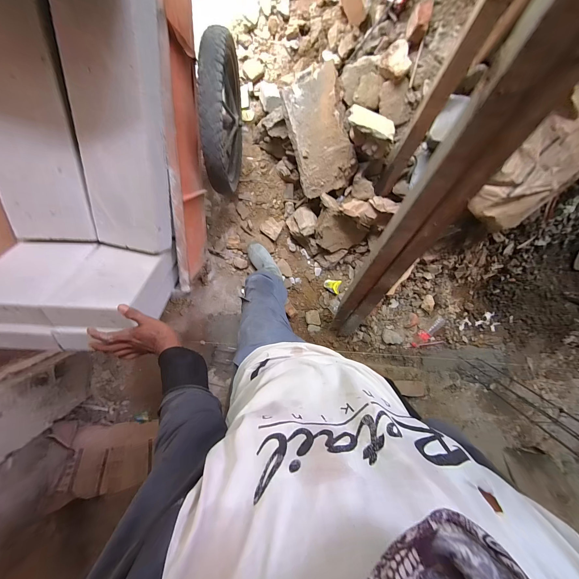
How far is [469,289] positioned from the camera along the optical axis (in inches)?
55.48

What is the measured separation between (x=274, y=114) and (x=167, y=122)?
23.49 inches

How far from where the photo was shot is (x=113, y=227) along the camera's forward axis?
72.1cm

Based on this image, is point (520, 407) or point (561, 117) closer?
point (561, 117)

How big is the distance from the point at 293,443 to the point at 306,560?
10.0 cm

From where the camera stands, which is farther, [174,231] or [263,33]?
[263,33]

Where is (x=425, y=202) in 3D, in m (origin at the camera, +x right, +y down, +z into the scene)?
(0.368, -0.234, 0.680)

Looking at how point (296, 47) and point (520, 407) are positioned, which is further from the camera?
point (520, 407)

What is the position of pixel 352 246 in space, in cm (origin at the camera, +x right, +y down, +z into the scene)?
(32.7, -22.2, 128.8)

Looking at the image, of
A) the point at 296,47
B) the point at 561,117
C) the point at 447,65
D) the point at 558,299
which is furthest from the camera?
the point at 558,299

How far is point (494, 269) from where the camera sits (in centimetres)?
132.3

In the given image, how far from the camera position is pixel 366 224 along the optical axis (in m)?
1.137

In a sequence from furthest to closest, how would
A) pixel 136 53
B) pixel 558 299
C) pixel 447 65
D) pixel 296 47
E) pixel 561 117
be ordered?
1. pixel 558 299
2. pixel 296 47
3. pixel 561 117
4. pixel 447 65
5. pixel 136 53

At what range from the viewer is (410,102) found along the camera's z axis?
896mm

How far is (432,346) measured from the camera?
145.2cm

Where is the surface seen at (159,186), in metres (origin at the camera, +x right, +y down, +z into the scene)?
(-0.352, -0.279, 0.680)

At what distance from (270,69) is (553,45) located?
1.136 m

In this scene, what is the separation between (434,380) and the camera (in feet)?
4.745

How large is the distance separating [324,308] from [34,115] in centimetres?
124.7

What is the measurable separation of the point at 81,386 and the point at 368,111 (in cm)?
169.6

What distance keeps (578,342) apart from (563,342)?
0.071 metres

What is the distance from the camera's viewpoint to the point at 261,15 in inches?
45.57

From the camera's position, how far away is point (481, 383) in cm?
141.5
